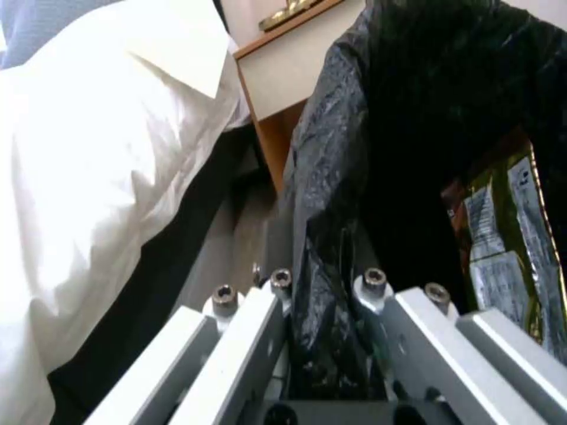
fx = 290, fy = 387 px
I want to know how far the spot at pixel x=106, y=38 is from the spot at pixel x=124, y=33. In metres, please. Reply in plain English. Going straight from the spot at pixel x=106, y=38 to the spot at pixel x=124, y=33 covers 0.031 metres.
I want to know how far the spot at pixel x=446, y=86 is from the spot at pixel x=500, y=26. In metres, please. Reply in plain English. Going straight from the spot at pixel x=446, y=86 to the spot at pixel x=500, y=26 covers 0.032 metres.
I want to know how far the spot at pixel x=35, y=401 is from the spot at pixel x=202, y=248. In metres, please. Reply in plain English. Going straight from the spot at pixel x=35, y=401 to the spot at pixel x=202, y=248 covers 0.426 metres.
